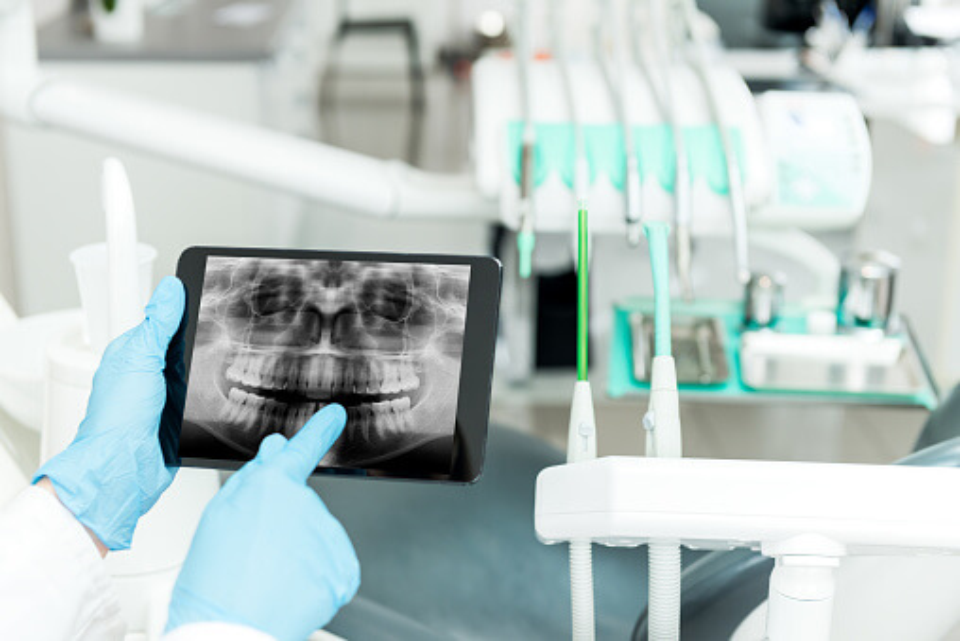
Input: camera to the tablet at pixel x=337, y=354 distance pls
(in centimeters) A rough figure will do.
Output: Approx. 110 cm.
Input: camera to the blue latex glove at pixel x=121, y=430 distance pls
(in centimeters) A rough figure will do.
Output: Approx. 108 cm.
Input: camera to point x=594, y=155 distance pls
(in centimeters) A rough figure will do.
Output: Approx. 132 cm.
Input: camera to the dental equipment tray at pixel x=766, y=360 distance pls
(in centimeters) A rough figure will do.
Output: Approx. 156 cm.
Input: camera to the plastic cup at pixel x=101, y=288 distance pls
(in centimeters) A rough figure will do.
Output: Approx. 117 cm.
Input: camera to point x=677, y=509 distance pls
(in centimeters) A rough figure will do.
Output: Approx. 99 cm.
